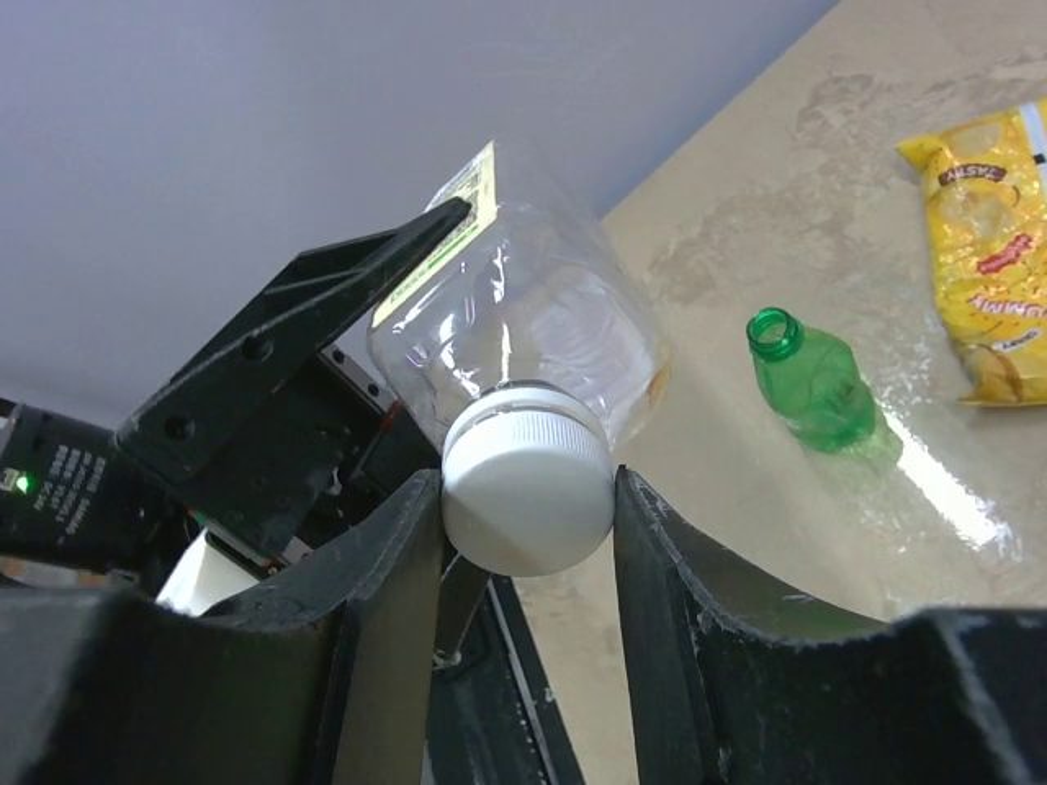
If the arm on the image's right takes whichever of the two is further right, which does it take, the white cap at x=529, y=470 or the green bottle at x=808, y=376? Format: JSON
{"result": "the green bottle"}

Trimming the image from the top edge downward, which of the yellow packet at x=984, y=167 or the green bottle at x=808, y=376 stays visible longer? Format: JSON
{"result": "the green bottle"}

If the left and right halves of the photo were swapped, would the yellow packet at x=984, y=167 end up in the right half? Format: JSON
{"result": "no"}

If an object at the centre and the yellow packet at x=984, y=167 were listed from left to right, would the yellow packet at x=984, y=167 be listed after or before the centre object? Format: JSON
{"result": "after"}

Would pushing the white cap at x=529, y=470 toward the green bottle at x=808, y=376 send it rightward in this image? Format: JSON
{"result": "yes"}

